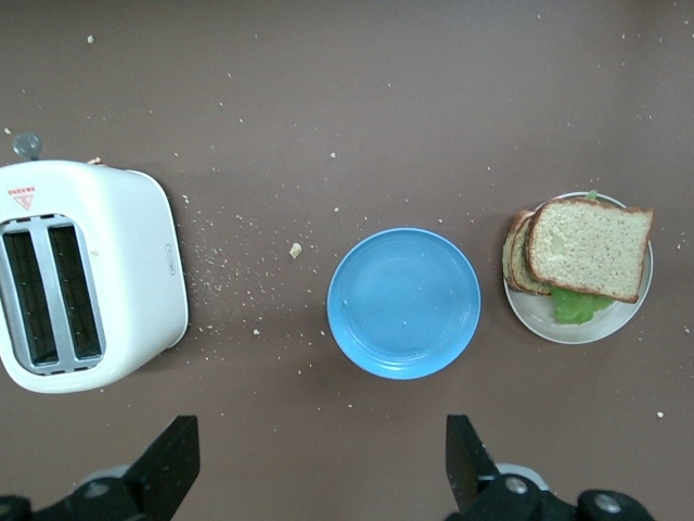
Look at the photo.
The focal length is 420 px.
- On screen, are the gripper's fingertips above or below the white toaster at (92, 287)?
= below
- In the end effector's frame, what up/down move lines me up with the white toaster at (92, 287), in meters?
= up by 0.02
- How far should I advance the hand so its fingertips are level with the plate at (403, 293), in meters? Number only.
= 0.39
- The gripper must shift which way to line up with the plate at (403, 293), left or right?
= right
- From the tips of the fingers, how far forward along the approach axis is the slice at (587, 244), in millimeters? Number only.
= 337
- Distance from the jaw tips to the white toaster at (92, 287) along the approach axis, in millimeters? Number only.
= 224
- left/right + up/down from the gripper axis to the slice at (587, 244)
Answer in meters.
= right by 0.29, up by 0.06
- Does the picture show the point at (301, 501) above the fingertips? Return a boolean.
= false
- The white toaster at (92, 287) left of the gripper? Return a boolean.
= true
